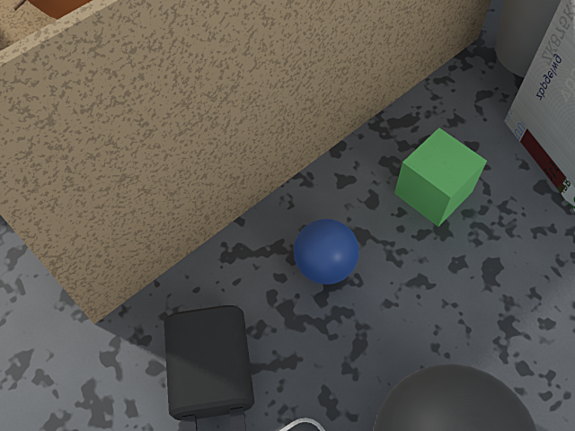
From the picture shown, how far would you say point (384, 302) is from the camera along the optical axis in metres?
0.32

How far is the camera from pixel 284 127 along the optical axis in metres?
0.31

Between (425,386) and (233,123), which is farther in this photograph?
(233,123)

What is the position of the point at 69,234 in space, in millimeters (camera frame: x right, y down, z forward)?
(-89, 8, 250)

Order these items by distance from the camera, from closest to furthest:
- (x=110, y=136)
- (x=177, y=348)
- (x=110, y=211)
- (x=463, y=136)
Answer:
(x=110, y=136) → (x=110, y=211) → (x=177, y=348) → (x=463, y=136)

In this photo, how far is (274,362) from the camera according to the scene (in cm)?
30.4

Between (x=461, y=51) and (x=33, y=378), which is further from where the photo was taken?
(x=461, y=51)

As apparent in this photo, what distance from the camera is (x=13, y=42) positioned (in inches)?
16.07

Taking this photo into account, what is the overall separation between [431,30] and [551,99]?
0.252ft

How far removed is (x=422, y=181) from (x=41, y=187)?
0.619ft

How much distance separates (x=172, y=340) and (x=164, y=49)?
0.452 feet

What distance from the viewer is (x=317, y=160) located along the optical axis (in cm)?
36.2

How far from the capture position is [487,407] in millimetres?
229

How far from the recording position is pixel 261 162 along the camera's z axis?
32.0cm

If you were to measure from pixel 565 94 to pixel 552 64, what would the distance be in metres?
0.02

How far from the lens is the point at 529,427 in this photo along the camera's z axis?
23.3cm

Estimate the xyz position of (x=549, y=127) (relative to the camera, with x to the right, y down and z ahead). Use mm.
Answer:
(143, -48, 336)

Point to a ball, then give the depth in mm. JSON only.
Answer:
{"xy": [326, 251], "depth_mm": 298}
